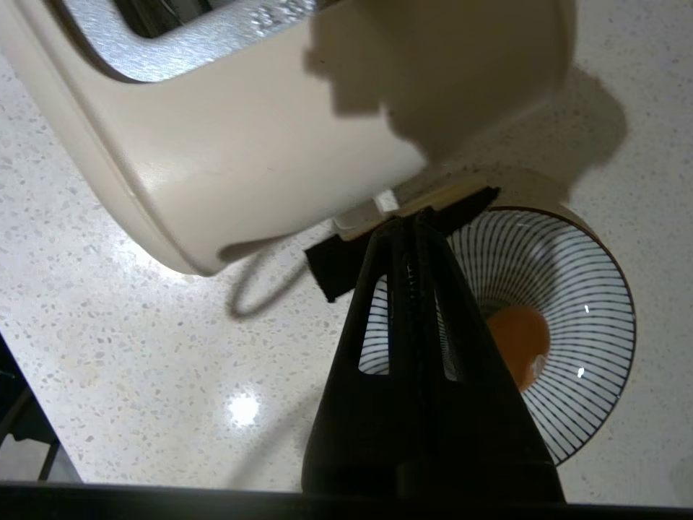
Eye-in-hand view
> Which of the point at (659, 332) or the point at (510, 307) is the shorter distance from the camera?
the point at (510, 307)
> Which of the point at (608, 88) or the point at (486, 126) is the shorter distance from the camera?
the point at (486, 126)
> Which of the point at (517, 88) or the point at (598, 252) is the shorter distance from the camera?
the point at (517, 88)
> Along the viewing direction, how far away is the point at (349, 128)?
around 105 mm
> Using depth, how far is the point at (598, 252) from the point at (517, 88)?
around 195 mm
